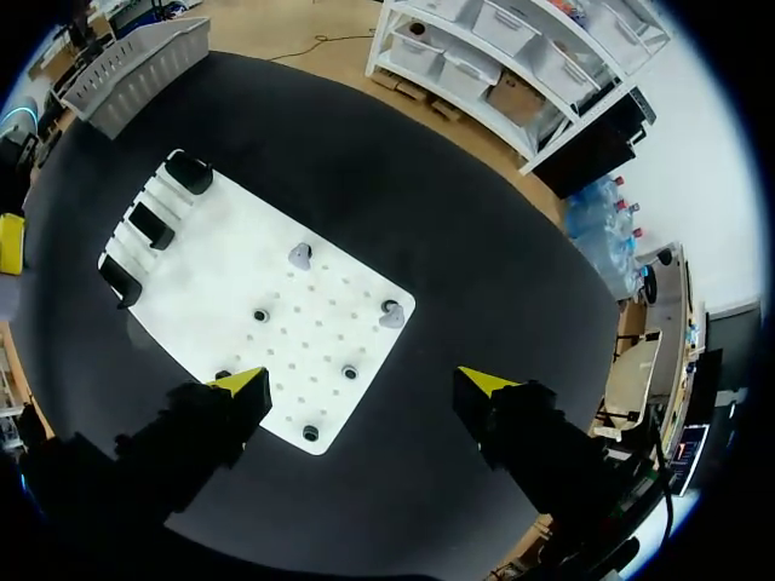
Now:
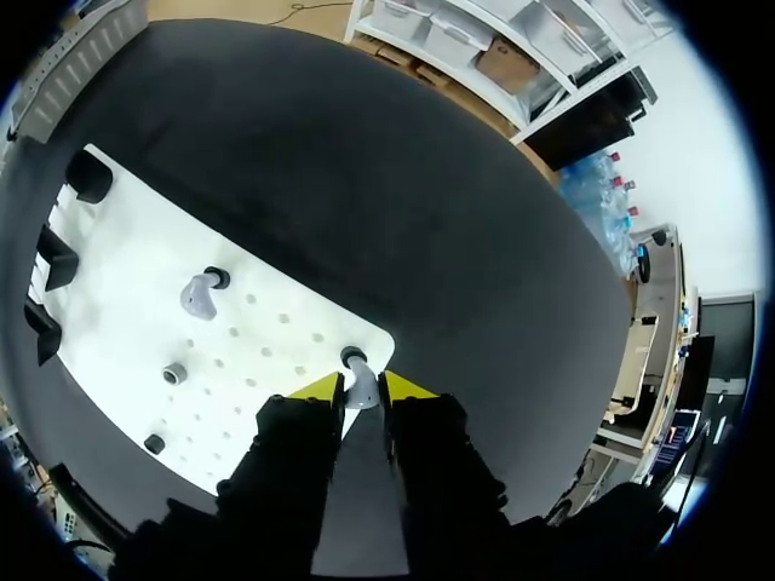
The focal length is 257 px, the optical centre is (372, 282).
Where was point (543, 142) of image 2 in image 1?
[550, 171]
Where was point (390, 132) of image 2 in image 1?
[413, 170]
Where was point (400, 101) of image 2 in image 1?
[419, 147]
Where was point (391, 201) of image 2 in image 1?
[414, 215]
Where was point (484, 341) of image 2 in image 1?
[478, 311]
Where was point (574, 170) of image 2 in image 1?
[581, 196]
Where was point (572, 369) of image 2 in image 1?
[557, 349]
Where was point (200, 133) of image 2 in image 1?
[283, 159]
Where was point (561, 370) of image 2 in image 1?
[546, 347]
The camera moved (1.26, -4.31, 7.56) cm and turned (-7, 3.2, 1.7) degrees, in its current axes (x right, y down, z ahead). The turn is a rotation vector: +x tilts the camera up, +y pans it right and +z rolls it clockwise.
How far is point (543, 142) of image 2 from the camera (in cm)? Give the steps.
Match in image 1: (550, 171)
Lens distortion: too large to triangulate
Depth: about 110.3 cm
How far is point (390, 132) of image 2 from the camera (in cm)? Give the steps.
Match in image 1: (413, 170)
Lens distortion: too large to triangulate
Depth: about 14.9 cm
